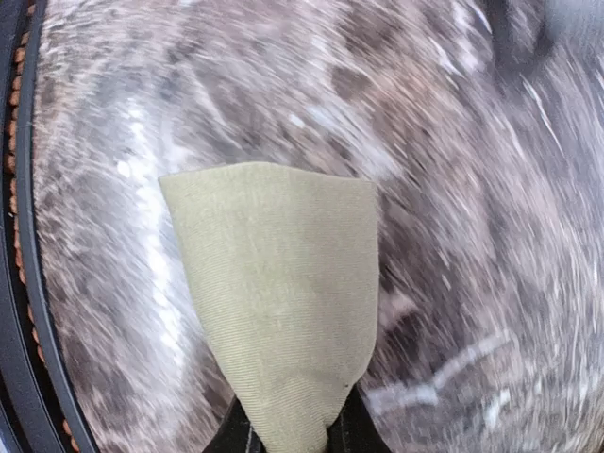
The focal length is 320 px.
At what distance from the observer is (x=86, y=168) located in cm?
10.0

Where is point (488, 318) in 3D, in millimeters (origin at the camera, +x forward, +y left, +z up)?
(114, -81, -38)

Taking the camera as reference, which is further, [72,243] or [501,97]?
[501,97]

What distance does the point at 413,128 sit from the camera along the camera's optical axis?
115 millimetres

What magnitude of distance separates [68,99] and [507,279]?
0.196 m

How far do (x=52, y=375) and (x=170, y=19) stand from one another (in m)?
0.151

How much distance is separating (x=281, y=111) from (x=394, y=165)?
45 mm

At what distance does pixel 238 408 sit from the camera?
7.2 cm

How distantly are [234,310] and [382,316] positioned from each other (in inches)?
2.49

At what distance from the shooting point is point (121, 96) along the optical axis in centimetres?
10.4

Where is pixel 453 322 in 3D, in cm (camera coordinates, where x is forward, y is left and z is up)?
(11.2, -6.2, -3.7)

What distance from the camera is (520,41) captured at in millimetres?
128

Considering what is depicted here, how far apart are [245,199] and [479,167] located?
0.102 meters

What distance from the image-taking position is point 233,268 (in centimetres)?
6.7

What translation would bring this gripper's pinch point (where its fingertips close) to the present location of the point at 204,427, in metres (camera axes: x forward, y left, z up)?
(0.005, 0.033, -0.021)

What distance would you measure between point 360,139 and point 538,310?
11.4 cm

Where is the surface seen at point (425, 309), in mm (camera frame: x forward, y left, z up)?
(111, -49, -31)

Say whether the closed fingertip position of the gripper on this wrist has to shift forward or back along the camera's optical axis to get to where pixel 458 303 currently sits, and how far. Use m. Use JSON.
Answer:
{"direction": "forward", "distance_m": 0.019}

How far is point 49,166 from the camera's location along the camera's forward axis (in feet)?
0.324

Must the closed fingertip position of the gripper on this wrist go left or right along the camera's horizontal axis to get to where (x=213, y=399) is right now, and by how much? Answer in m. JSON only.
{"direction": "left", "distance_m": 0.028}

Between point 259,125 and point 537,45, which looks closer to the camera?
point 259,125

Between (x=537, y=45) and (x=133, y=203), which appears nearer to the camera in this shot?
(x=133, y=203)

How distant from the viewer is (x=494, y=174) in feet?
0.388

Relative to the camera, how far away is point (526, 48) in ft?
0.421

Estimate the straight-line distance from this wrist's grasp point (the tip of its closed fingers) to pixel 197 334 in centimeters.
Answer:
3.7
